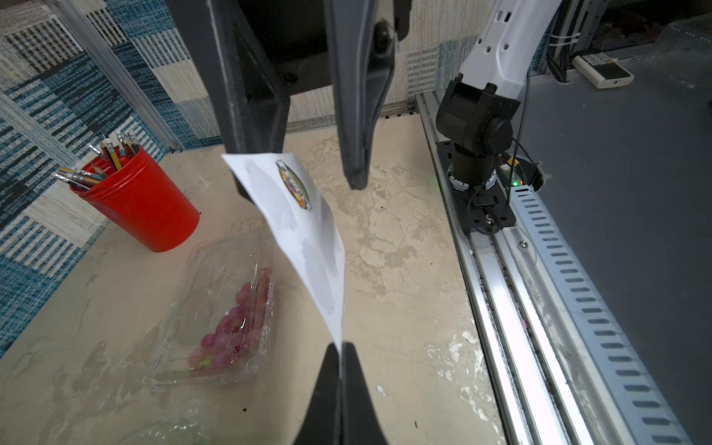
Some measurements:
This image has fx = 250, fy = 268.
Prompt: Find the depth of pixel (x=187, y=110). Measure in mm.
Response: 702 mm

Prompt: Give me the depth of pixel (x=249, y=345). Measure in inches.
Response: 11.0 in

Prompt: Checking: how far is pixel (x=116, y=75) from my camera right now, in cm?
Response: 62.6 cm

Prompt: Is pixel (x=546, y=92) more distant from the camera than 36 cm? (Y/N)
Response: Y

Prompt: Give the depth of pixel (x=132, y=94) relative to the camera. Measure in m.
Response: 0.659 m

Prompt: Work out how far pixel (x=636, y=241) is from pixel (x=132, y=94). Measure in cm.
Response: 103.7 cm

